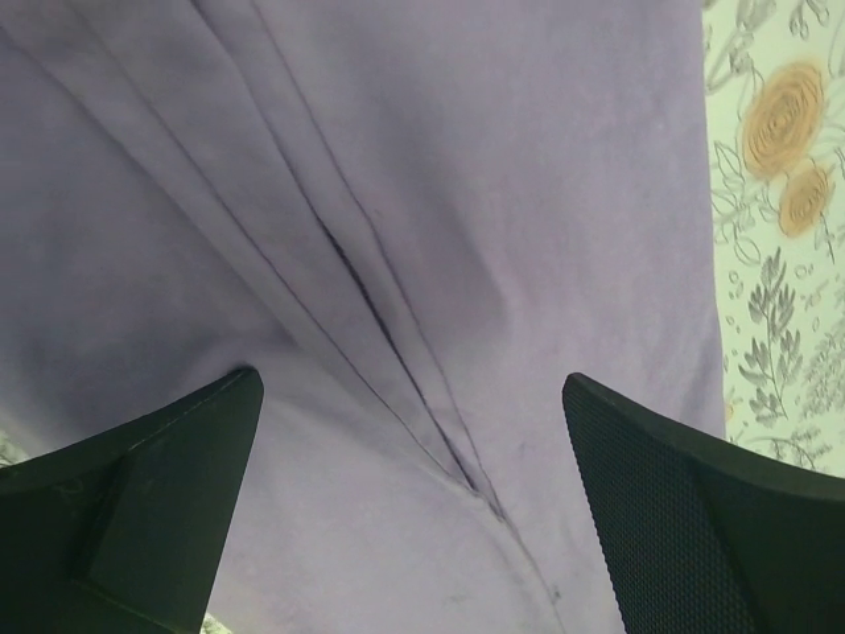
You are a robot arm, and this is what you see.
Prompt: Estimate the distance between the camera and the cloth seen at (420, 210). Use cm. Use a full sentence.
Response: The depth of the cloth seen at (420, 210) is 15 centimetres.

